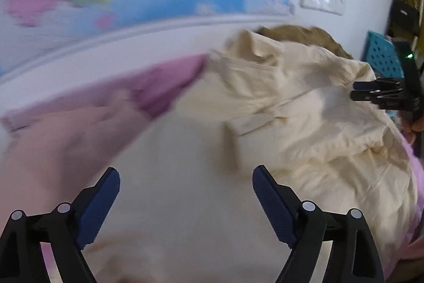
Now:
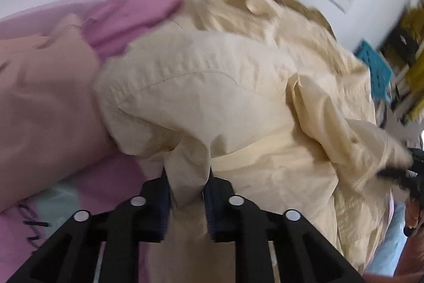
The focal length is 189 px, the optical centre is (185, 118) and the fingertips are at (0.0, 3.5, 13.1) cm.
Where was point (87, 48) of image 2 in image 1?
[142, 115]
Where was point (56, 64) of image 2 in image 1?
[123, 130]
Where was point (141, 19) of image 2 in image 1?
[175, 82]
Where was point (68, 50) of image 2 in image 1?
[129, 118]
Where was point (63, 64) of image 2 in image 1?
[128, 129]
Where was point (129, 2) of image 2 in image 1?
[162, 71]
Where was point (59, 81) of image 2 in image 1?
[128, 141]
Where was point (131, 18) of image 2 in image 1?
[167, 84]
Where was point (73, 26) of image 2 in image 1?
[126, 99]
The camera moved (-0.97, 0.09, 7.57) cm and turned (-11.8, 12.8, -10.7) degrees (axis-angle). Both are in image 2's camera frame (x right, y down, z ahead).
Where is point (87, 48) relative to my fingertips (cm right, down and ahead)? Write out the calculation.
Match in image 1: (142, 115)
Lens distortion: too large to triangulate
Estimated depth ~ 18.5 cm
Right of the camera ~ -11.4 cm
Down from the camera ~ -8.0 cm
Offset = (right, down, depth) - fingertips = (-11.4, -8.0, 18.5) - (0.0, 3.5, 13.1) = (-11.4, -11.5, 5.4) cm
Is that point where the fingertips would close? no
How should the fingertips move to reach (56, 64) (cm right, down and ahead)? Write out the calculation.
Match in image 1: (123, 130)
Lens distortion: too large to triangulate
Estimated depth ~ 15.0 cm
Right of the camera ~ -12.8 cm
Down from the camera ~ -5.4 cm
Offset = (right, down, depth) - fingertips = (-12.8, -5.4, 15.0) - (0.0, 3.5, 13.1) = (-12.8, -8.9, 1.9) cm
Is that point where the fingertips would close? no
